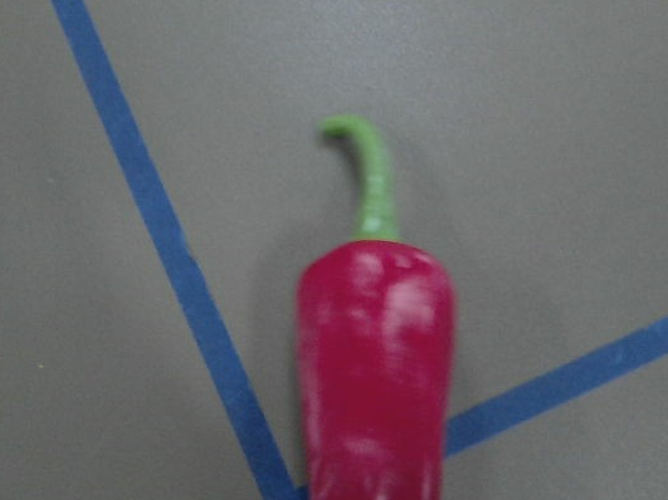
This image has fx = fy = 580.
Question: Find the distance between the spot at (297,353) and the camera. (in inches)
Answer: 7.1 in

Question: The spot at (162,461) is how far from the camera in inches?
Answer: 6.9 in

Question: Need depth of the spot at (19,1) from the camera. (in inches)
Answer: 7.8 in

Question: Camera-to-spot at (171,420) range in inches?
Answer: 6.9 in

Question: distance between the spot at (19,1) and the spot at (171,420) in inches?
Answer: 5.9 in

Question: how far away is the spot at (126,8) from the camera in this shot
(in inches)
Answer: 7.8 in

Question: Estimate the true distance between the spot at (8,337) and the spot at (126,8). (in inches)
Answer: 4.5 in

